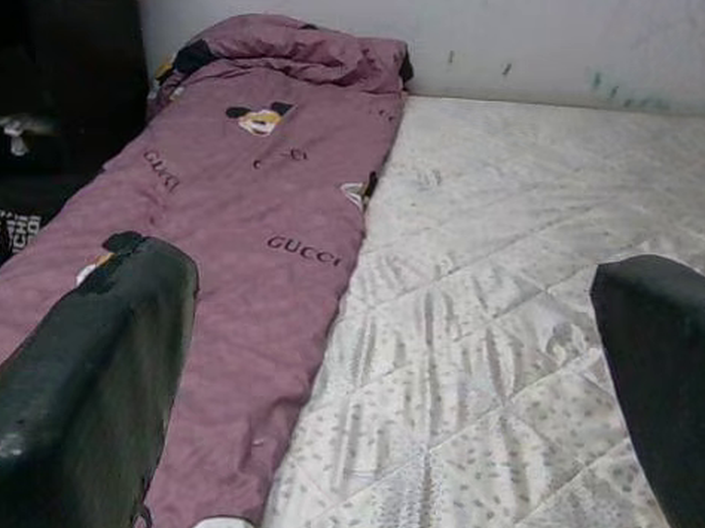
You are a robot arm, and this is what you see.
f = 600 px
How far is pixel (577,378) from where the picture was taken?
I'd estimate 25 inches.
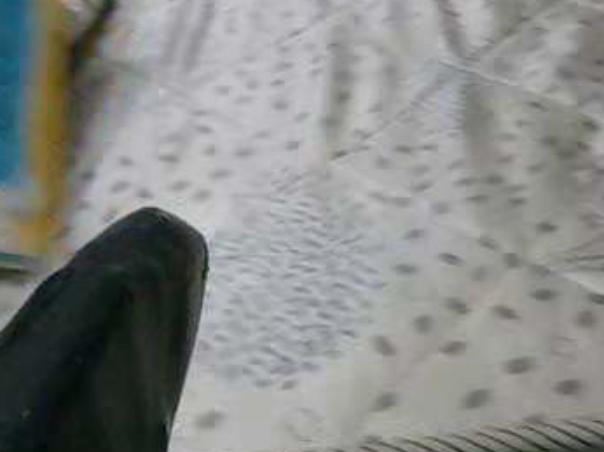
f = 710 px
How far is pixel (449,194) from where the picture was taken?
I'd estimate 11 inches.
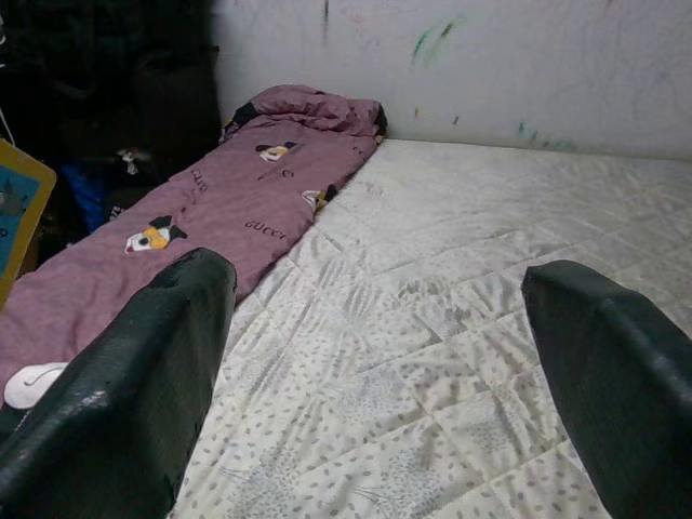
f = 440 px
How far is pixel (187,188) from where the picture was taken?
I'd estimate 41 inches.
